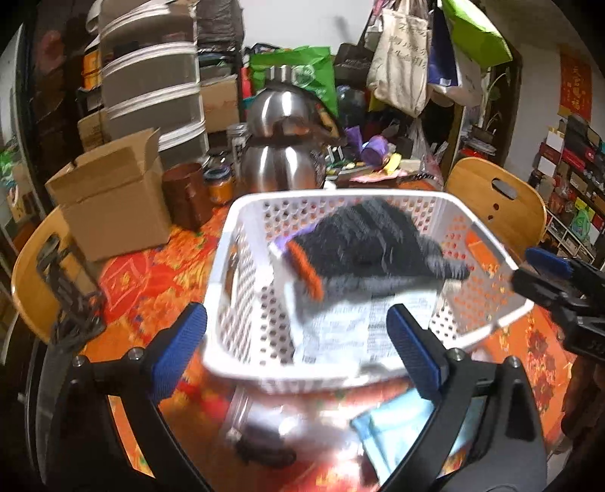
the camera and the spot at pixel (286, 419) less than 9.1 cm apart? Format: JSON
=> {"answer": false}
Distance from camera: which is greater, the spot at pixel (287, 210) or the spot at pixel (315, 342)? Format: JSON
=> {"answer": "spot at pixel (287, 210)"}
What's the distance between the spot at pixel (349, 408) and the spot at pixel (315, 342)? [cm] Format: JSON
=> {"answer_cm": 9.2}
